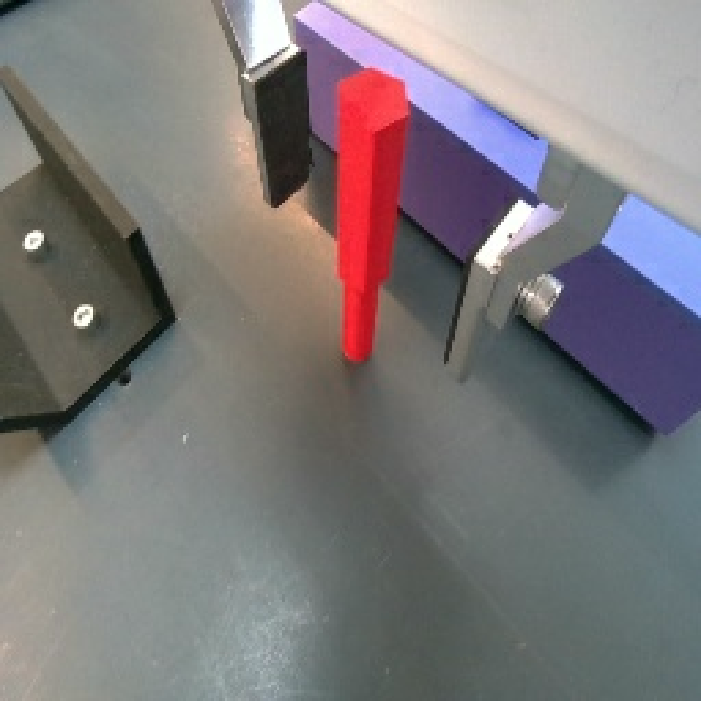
> Who is nearer to the camera, the spot at pixel (409, 491) or the spot at pixel (184, 171)?
the spot at pixel (409, 491)
> Who is nearer to the camera, the spot at pixel (195, 450) or the spot at pixel (195, 313)?
the spot at pixel (195, 450)
> Who is nearer to the camera, the spot at pixel (91, 390) or the spot at pixel (319, 666)?
the spot at pixel (319, 666)
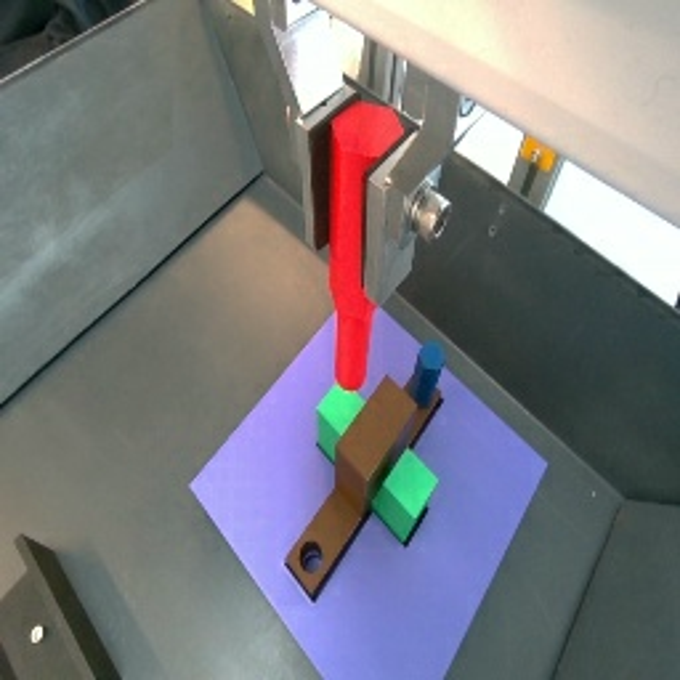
> Who is nearer to the camera, the spot at pixel (312, 181) or the spot at pixel (184, 280)?
the spot at pixel (312, 181)
> Who is nearer to the camera, the spot at pixel (216, 227) or the spot at pixel (91, 636)?
the spot at pixel (91, 636)
> Who is nearer to the camera, the spot at pixel (405, 317) or the spot at pixel (158, 601)?
the spot at pixel (158, 601)
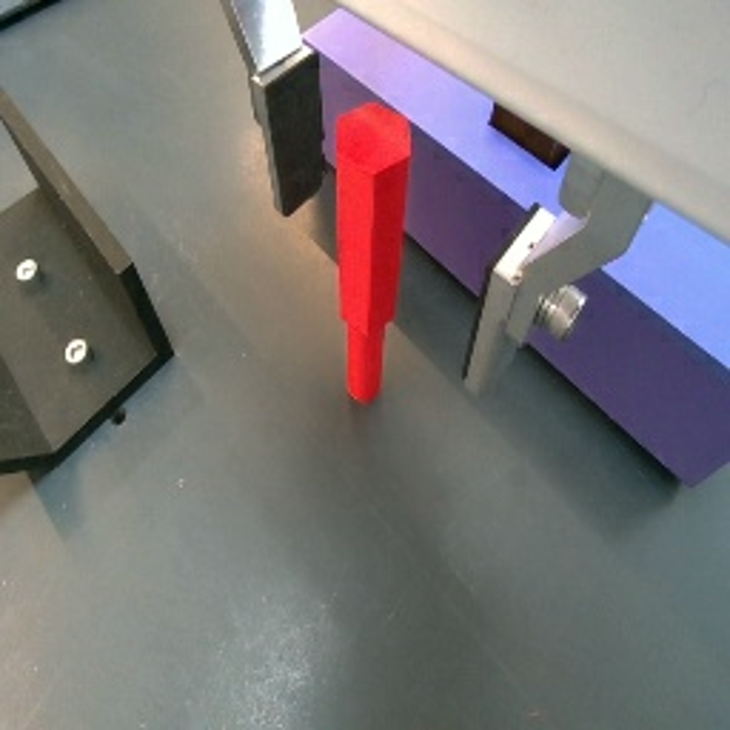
> Who is nearer to the camera, the spot at pixel (263, 657) or the spot at pixel (212, 206)?
the spot at pixel (263, 657)
> Who is nearer to the camera, the spot at pixel (278, 286) or the spot at pixel (75, 47)?
the spot at pixel (278, 286)
> Who is nearer to the camera, the spot at pixel (129, 55) or the spot at pixel (560, 101)?
the spot at pixel (560, 101)
